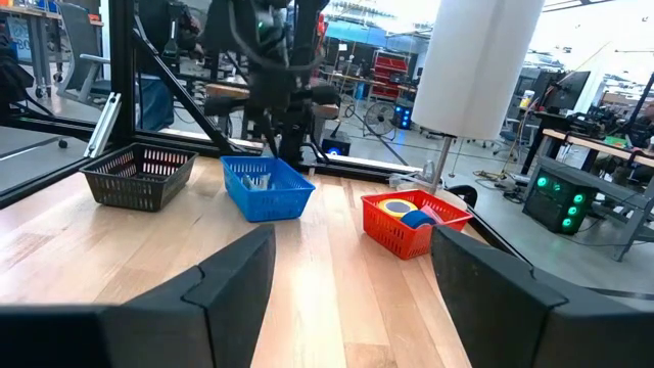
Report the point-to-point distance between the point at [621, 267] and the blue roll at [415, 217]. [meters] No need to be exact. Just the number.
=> 3.2
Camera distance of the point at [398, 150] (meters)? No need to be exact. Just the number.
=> 4.2
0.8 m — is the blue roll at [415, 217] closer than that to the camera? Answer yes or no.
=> yes
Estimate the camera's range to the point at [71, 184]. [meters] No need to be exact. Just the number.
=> 0.5
